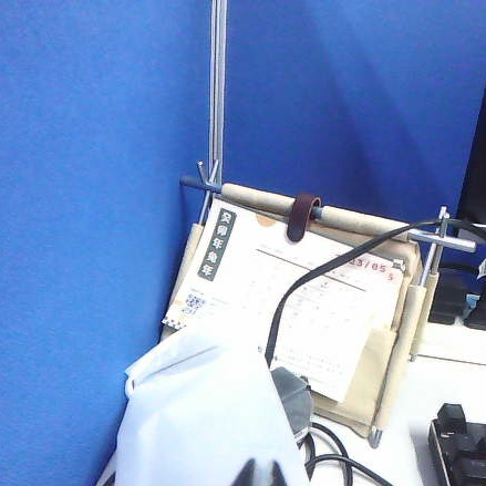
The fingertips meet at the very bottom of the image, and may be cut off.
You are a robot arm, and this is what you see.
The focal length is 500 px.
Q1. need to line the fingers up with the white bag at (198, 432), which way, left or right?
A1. left

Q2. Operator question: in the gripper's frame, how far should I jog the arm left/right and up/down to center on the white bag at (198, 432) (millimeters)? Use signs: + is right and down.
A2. (-54, 136)

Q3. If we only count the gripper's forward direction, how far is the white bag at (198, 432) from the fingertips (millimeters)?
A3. 134

